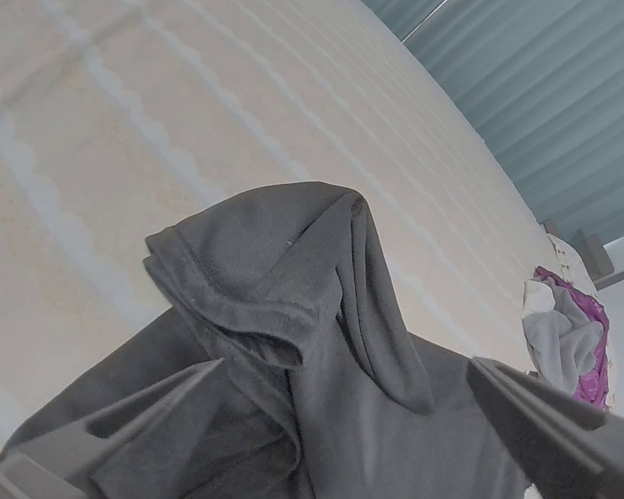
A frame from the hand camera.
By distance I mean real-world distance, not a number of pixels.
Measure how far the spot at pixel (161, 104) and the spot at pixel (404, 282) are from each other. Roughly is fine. Just about 24 cm.
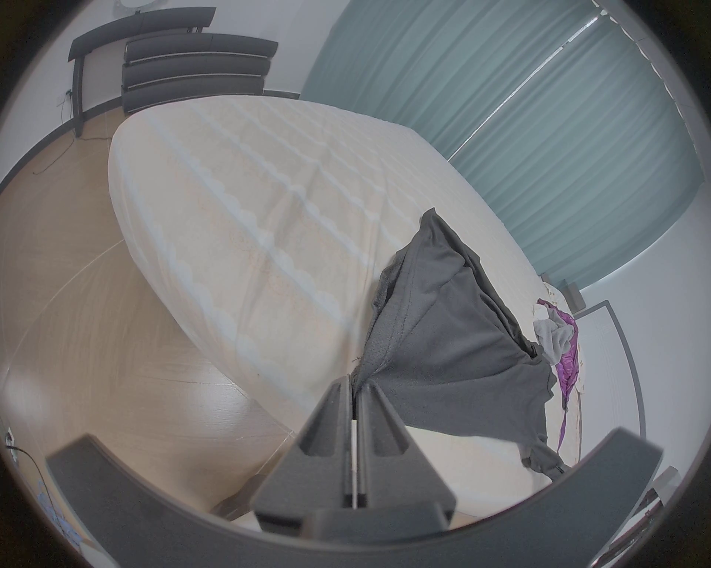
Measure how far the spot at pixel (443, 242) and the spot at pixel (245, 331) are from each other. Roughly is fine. Just about 33 cm.
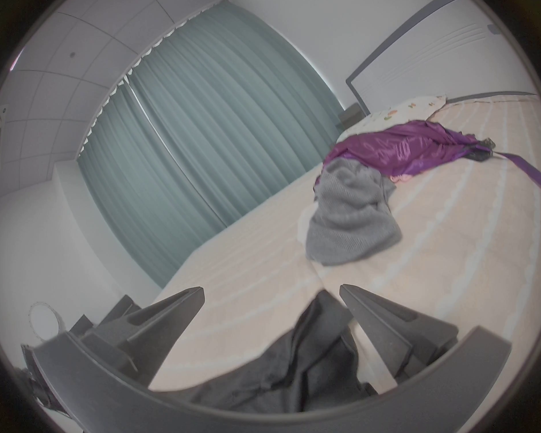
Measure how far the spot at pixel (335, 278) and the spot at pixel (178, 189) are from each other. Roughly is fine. Just about 167 cm.
